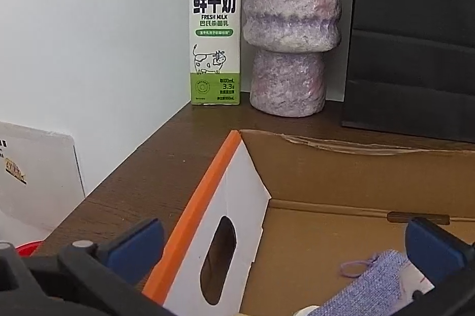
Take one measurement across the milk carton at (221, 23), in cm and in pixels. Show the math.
Actual span ≈ 7.1 cm
Opposite edges: (189, 23), (240, 23)
Span in pixels = 240 − 189 = 51 px
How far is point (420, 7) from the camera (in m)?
0.436
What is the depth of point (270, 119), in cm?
52.0
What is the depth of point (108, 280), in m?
0.074
